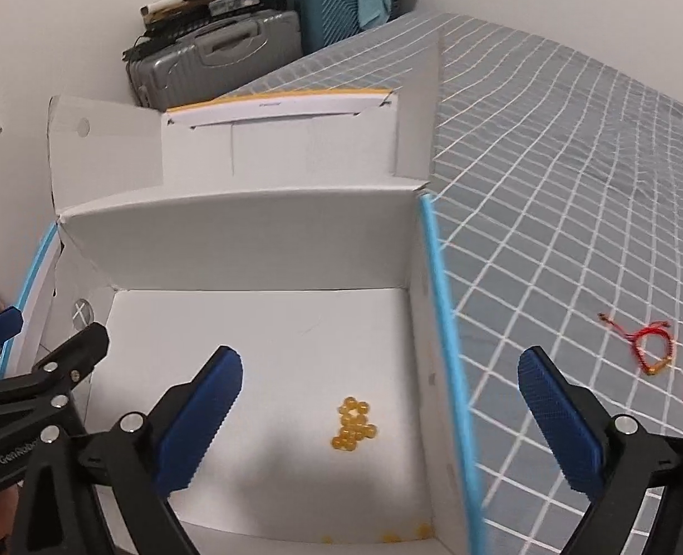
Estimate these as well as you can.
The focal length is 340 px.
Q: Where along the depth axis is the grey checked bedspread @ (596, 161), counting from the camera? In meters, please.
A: 0.454
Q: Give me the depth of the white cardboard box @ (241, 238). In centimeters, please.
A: 26.2
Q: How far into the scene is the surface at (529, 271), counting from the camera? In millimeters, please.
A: 320
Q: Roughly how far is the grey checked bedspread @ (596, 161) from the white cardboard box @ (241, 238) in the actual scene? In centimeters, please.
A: 58.3
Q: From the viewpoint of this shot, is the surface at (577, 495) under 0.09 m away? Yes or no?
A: no
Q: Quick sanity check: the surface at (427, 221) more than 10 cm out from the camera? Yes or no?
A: yes
